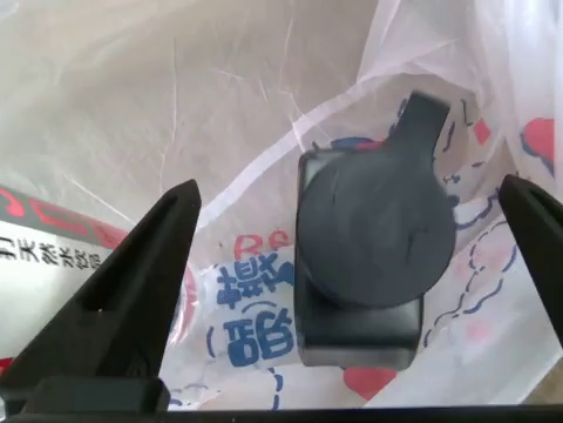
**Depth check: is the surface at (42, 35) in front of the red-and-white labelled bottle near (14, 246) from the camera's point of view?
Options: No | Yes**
No

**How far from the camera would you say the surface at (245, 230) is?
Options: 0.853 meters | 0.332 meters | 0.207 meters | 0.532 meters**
0.207 meters

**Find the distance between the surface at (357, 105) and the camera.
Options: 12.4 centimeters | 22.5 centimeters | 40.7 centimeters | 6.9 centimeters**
22.5 centimeters

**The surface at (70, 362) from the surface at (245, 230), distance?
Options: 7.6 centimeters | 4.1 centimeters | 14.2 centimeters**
14.2 centimeters

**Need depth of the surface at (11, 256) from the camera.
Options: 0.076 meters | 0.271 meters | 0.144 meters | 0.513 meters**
0.076 meters

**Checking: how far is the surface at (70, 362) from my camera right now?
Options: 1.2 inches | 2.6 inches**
2.6 inches

